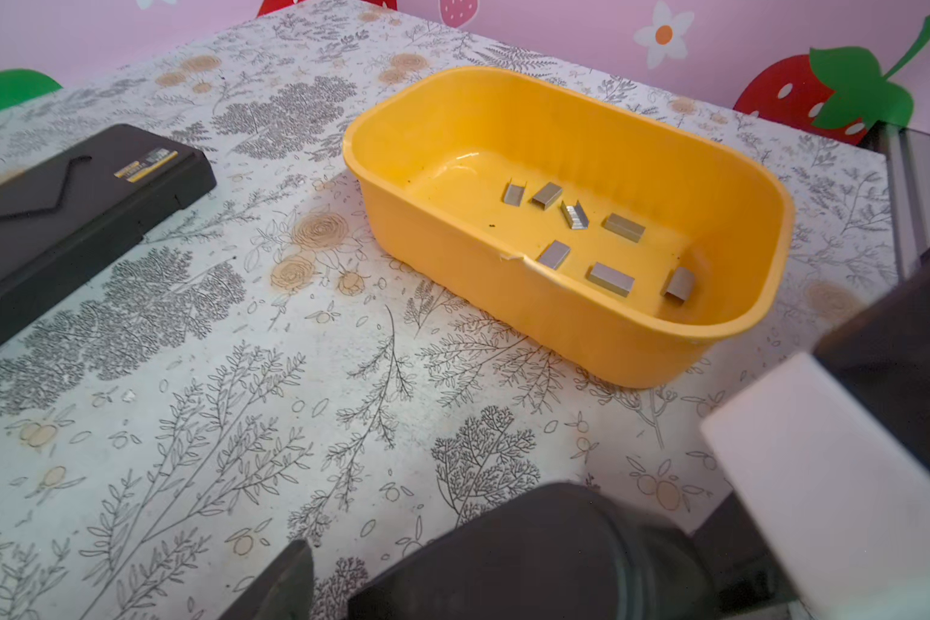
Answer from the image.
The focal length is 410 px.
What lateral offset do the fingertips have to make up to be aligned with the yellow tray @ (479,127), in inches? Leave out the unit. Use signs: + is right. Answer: +0.6
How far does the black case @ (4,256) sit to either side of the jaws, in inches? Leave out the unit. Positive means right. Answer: -10.1
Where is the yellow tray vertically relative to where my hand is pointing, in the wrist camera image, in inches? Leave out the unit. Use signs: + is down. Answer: -3.0
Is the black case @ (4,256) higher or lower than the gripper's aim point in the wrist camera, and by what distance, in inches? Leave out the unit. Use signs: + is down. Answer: -0.8
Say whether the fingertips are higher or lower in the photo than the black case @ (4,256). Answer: lower
